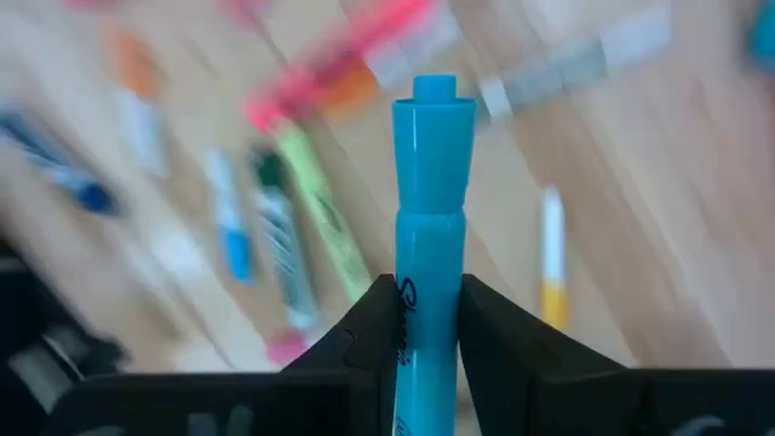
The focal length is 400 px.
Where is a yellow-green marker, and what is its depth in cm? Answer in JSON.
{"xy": [316, 195], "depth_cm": 23.4}
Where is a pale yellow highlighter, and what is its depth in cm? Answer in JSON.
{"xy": [555, 308], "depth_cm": 23.0}
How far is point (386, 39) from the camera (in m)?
0.209
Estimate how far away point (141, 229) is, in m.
0.288
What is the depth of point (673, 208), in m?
0.209
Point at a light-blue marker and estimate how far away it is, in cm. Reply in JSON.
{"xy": [434, 115], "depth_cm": 7.9}
